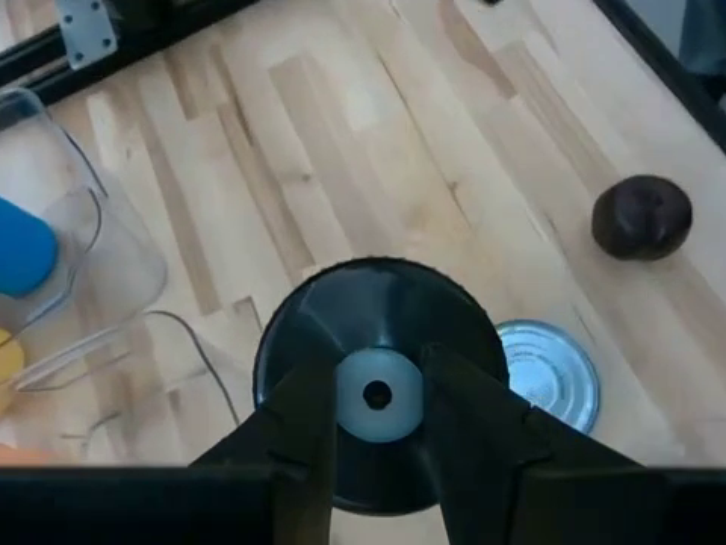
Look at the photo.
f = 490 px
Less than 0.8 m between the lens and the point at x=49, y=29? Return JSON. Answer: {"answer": true}
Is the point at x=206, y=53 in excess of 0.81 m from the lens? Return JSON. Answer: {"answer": false}
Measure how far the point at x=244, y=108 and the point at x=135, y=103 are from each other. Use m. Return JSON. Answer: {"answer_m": 0.11}
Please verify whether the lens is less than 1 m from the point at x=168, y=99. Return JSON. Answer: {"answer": true}
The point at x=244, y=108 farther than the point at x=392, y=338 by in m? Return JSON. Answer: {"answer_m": 0.32}
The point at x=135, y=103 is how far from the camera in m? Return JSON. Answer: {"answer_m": 0.46}
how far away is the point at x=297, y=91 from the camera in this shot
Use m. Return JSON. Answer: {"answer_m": 0.44}
